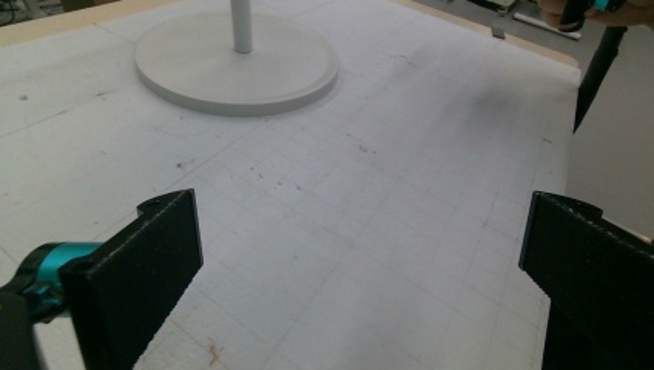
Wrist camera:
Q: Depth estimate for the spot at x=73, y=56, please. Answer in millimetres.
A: Depth: 327 mm.
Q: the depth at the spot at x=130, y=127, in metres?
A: It's 0.268 m away.
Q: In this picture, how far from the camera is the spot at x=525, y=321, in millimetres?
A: Maybe 198 mm.
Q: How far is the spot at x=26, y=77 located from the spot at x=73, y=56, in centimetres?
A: Looks like 4.8 cm.
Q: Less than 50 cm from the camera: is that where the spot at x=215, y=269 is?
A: Yes.
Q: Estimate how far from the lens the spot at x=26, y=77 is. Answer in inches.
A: Looks like 11.6 in.
